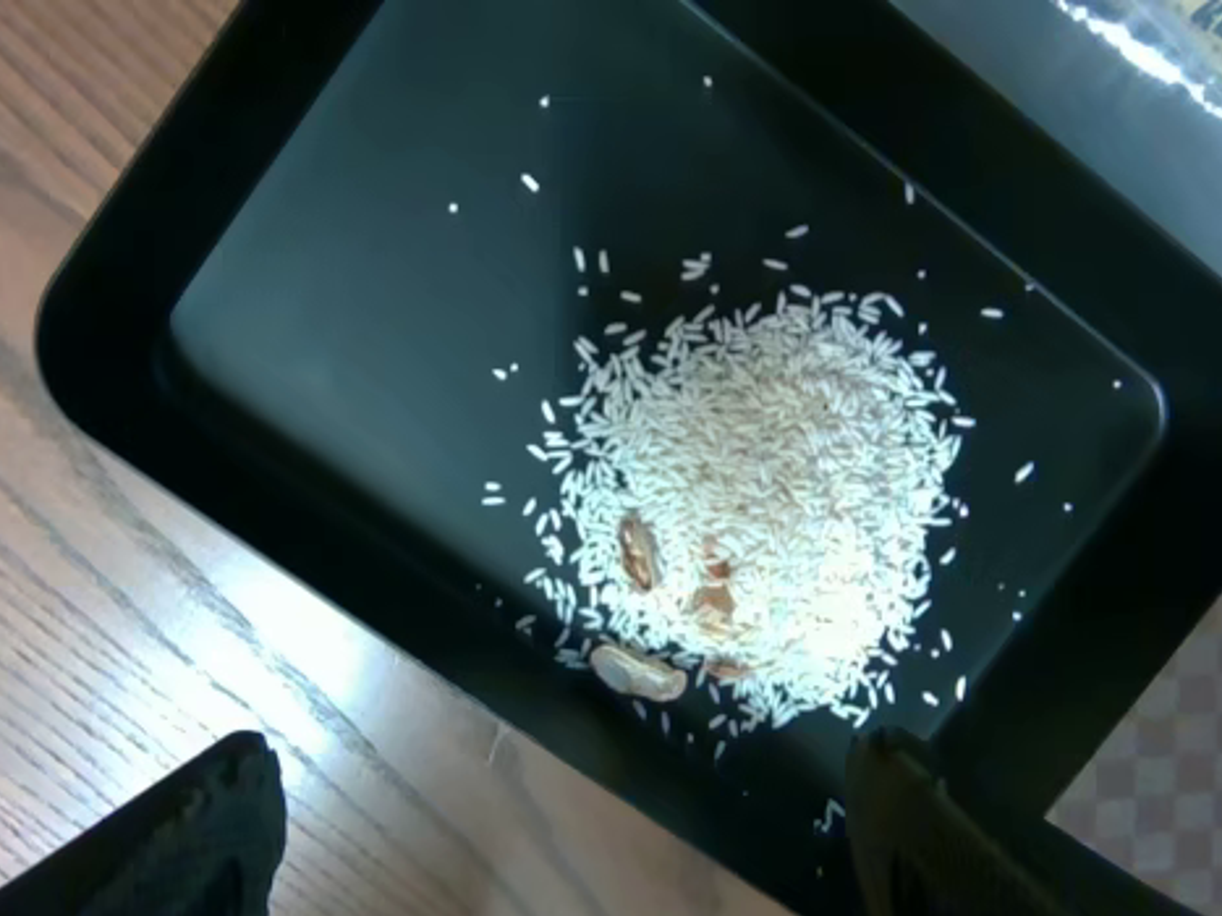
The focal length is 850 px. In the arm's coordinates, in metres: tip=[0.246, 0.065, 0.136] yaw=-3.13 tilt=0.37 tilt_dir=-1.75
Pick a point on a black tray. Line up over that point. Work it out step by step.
Black tray: at (286, 312)
Spot straight below the gripper: (517, 545)
Error right in the picture ≈ -0.062 m
Error up in the picture ≈ 0.063 m
Picture right, in the arm's axes = (cos(yaw), sin(yaw)) = (cos(-3.13), sin(-3.13)) = (-1.000, -0.012)
Picture up, in the arm's axes = (-sin(yaw), cos(yaw)) = (0.012, -1.000)
Move = error right · picture right + error up · picture up = -0.062 · (-1.000, -0.012) + 0.063 · (0.012, -1.000) = (0.063, -0.062) m
Goal = tip + move = (0.246, 0.065) + (0.063, -0.062) = (0.309, 0.003) m
Distance to move = √(0.063² + (-0.062)²) = 0.088 m
Lined up to begin with (within 0.02 m)? 0.088 ≥ 0.02, so no
